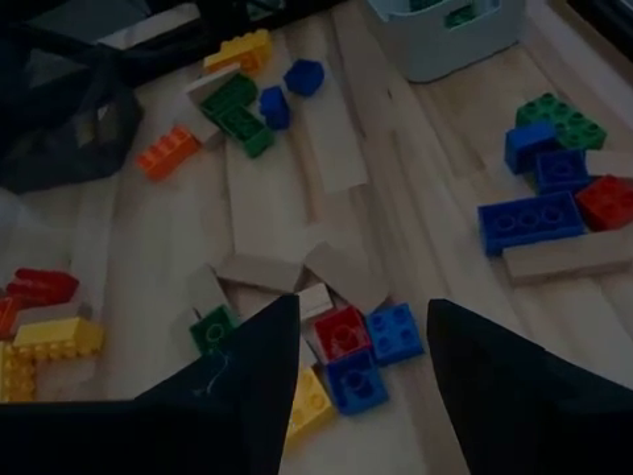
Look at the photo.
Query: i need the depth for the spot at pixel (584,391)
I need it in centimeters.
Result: 6.0 centimeters.
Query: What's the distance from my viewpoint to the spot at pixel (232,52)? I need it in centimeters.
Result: 52.3 centimeters.
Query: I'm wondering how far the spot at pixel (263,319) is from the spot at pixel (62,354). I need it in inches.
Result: 14.3 inches.
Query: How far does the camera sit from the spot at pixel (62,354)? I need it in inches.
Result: 14.7 inches.
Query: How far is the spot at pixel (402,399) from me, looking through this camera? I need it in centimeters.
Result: 28.1 centimeters.
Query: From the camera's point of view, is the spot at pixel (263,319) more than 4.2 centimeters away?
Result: Yep.
